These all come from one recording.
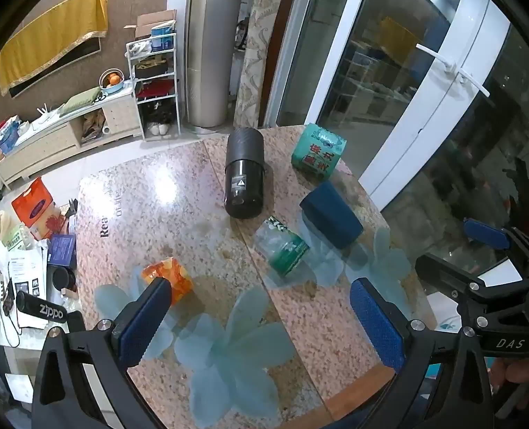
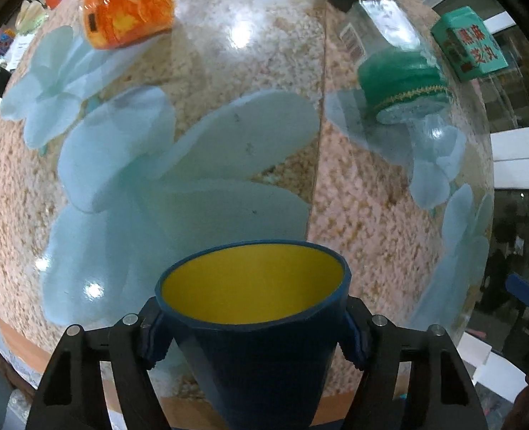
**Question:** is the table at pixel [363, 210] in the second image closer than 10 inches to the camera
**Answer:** yep

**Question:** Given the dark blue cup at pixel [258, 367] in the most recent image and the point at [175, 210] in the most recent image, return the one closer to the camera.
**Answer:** the dark blue cup at pixel [258, 367] in the most recent image

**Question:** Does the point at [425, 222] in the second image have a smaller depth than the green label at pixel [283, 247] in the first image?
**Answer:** yep

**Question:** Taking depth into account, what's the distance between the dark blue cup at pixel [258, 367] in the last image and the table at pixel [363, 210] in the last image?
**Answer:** 4.6 inches

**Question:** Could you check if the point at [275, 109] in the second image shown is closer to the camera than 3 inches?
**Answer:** nope

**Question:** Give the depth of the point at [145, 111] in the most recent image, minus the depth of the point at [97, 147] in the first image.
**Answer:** -48.7 inches

